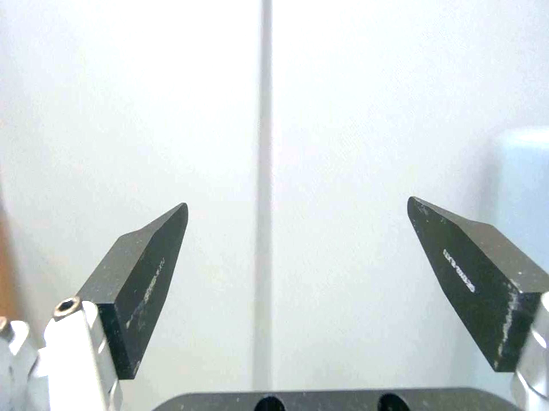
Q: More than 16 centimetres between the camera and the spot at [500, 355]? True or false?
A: false
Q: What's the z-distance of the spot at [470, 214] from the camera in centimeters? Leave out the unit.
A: 31.3
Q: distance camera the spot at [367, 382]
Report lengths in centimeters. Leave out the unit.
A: 41.6
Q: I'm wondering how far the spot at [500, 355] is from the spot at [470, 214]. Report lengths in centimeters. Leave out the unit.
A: 28.0
